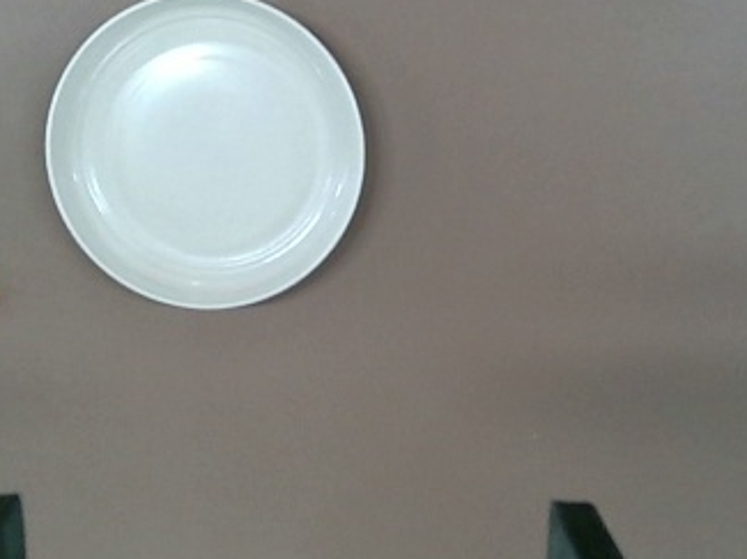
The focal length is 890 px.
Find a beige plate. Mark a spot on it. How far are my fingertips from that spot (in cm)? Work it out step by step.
Where the fingertips would meet: pixel (294, 521), depth ~ 16.4 cm
Beige plate: pixel (203, 150), depth ~ 57.3 cm
Ahead = object depth - fingertip depth = 57.3 - 16.4 = 40.9 cm
Right of the fingertips ~ -8.5 cm
Down from the fingertips ~ -8.9 cm
Straight-line distance = sqrt(ahead**2 + right**2 + down**2) = sqrt(40.9**2 + (-8.5)**2 + (-8.9)**2) = 42.7 cm
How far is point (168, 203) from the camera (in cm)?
57.8
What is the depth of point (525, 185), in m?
0.575
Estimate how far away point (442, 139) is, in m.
0.572
